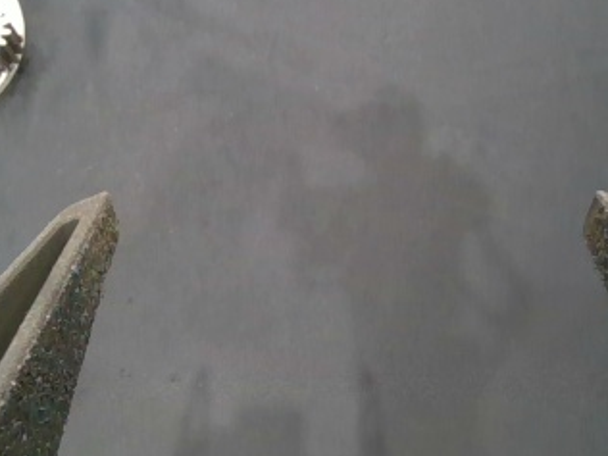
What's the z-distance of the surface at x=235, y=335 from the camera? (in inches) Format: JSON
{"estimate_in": 15.9}
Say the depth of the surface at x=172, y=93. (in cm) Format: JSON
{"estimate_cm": 44.1}
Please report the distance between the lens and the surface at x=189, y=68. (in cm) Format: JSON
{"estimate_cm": 44.6}
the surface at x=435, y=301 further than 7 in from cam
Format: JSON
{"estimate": true}
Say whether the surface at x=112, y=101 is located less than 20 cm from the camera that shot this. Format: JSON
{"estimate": false}
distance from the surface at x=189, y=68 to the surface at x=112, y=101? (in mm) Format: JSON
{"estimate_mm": 59}
